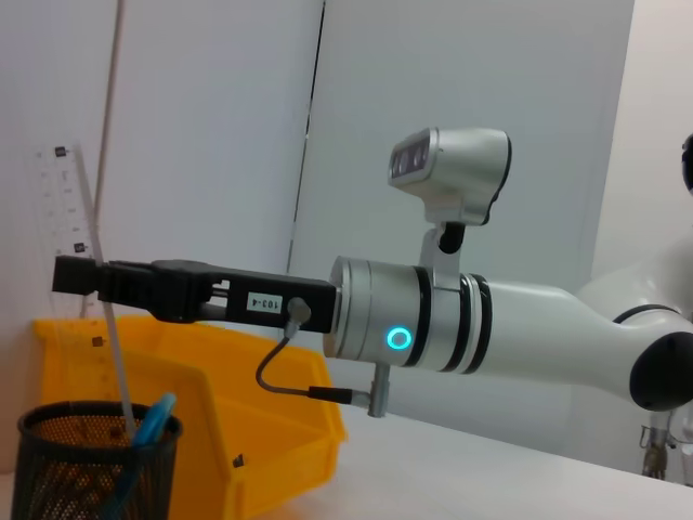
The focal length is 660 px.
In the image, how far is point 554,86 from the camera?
2.690 ft

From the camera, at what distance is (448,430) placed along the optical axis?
0.82 meters

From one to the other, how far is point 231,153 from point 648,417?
2.24 metres

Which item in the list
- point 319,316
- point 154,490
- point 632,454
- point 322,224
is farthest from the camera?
point 632,454

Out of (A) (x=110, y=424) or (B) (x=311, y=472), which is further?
(B) (x=311, y=472)

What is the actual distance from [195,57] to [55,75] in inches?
7.07

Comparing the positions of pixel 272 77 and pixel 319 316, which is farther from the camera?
pixel 272 77

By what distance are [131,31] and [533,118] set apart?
0.49 meters

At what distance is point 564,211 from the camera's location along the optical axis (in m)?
0.82

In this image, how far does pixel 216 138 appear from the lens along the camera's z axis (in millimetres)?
713

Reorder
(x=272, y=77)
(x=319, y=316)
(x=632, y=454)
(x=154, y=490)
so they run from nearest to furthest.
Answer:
(x=154, y=490), (x=319, y=316), (x=272, y=77), (x=632, y=454)

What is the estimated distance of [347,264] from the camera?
403mm

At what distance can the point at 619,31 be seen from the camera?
79.5 centimetres

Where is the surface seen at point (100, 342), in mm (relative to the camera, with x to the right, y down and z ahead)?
(-141, 47, 393)

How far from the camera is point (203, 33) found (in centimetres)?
66.2

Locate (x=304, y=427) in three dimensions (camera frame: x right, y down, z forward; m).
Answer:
(-0.028, 0.136, 0.546)

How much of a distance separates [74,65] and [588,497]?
60.7cm

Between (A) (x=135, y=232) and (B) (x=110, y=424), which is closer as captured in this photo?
(B) (x=110, y=424)

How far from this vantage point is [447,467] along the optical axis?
2.241 ft

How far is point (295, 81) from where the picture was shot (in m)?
0.87

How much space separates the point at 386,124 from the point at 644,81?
198.9 centimetres

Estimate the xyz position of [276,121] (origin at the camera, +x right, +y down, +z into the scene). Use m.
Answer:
(-0.079, -0.180, 0.840)

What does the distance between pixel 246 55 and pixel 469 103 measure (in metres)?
0.29
